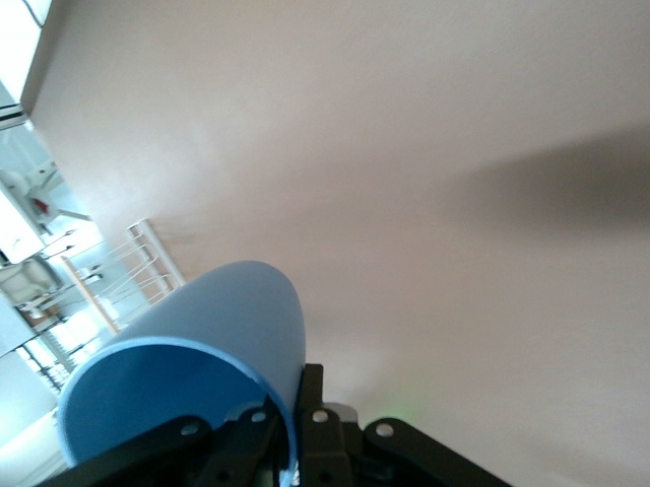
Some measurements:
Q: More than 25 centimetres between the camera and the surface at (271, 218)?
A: yes
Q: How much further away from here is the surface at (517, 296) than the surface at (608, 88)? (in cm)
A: 13.5 centimetres
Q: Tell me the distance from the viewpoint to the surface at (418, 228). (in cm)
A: 43.7 centimetres
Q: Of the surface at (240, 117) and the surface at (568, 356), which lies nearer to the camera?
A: the surface at (568, 356)
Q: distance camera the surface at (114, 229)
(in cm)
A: 110.9 centimetres
